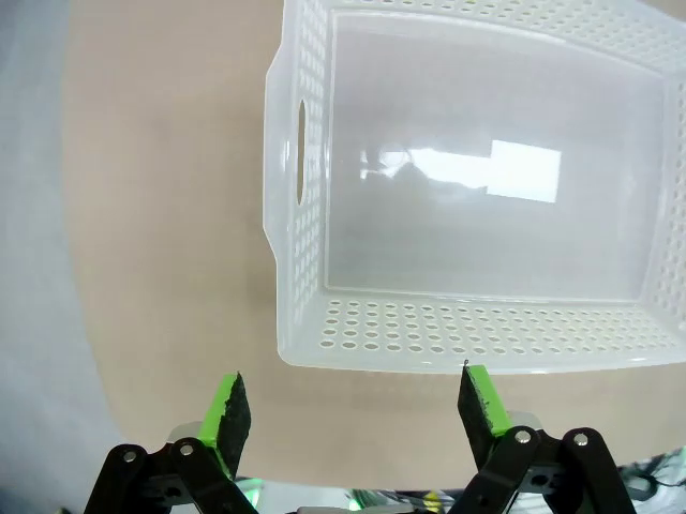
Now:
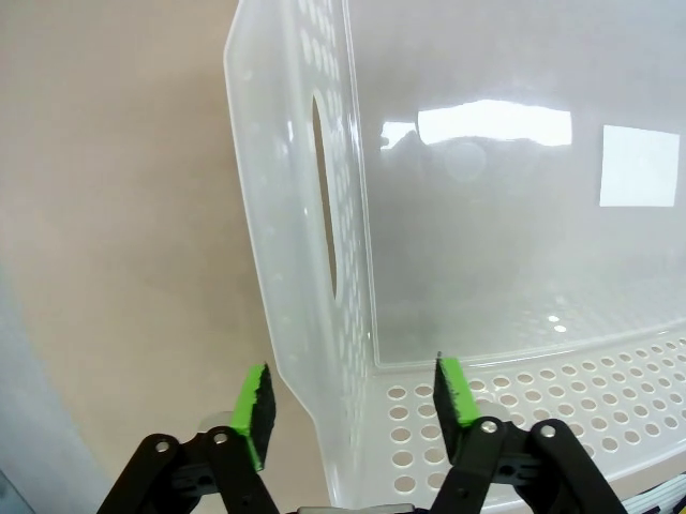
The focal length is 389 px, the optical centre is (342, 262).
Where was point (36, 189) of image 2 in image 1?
[114, 135]
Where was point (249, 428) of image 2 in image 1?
on the gripper
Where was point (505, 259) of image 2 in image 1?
[417, 221]
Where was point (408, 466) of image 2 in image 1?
[332, 336]
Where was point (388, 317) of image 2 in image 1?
[336, 250]
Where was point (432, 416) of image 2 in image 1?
[356, 316]
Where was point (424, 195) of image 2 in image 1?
[366, 172]
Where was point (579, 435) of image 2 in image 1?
[458, 342]
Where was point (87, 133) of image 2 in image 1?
[162, 104]
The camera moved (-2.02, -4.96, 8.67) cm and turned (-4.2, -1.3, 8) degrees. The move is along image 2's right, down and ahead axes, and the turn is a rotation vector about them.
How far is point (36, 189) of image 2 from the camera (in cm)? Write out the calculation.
In image 1: (114, 135)
Lens distortion: too large to triangulate
Estimated depth ≈ 15.0 cm
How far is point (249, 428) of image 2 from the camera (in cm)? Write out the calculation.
In image 1: it moves with the camera, so can't triangulate
Estimated depth ≈ 10.0 cm
